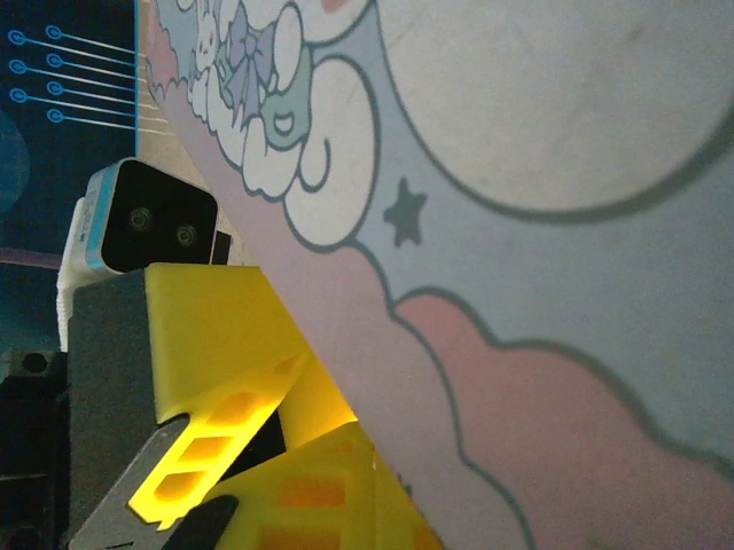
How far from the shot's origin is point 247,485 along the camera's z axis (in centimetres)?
6.7

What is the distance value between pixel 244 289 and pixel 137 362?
26 mm

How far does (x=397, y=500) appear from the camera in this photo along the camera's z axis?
62 mm

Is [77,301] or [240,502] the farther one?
[77,301]

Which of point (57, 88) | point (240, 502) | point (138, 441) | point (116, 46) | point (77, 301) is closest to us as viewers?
point (240, 502)

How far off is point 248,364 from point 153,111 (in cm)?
52.1

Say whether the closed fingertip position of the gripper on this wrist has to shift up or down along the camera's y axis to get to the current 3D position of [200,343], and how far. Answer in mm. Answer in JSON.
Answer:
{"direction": "up", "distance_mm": 22}

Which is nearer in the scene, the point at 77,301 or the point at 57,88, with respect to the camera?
the point at 77,301

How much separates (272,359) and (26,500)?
7.8cm

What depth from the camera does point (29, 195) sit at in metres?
0.592

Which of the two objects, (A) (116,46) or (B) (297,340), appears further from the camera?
(A) (116,46)

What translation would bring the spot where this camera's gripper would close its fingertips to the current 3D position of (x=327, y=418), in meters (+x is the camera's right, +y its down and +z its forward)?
(-0.012, 0.002, 0.025)

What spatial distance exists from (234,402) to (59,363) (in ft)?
0.238

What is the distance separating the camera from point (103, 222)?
0.151 metres

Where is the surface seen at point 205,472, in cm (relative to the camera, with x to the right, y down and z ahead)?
(-3.6, 4.3, 10.0)

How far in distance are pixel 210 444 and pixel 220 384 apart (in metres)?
0.020

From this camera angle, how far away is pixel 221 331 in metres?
0.091

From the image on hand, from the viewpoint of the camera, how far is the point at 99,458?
8.9cm

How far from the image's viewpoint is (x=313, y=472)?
0.072 meters

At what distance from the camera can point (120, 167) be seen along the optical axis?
0.509 feet

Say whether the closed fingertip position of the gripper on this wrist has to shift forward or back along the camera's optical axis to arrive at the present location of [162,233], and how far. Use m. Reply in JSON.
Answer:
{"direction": "forward", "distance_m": 0.071}

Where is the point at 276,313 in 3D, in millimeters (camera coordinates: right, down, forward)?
(-19, 7, 95)

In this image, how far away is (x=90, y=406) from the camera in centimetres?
9.5

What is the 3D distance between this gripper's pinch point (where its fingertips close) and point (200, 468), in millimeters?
39

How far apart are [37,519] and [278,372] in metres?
0.075

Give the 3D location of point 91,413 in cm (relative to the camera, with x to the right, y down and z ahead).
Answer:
(-5.9, 2.8, 9.4)

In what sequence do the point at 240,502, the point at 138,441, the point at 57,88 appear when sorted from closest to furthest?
1. the point at 240,502
2. the point at 138,441
3. the point at 57,88
